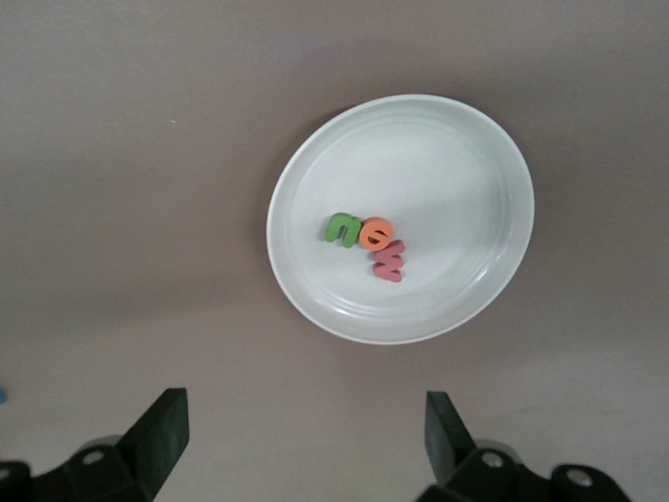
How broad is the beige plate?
about 19.5 cm
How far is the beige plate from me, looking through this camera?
about 28.6 cm
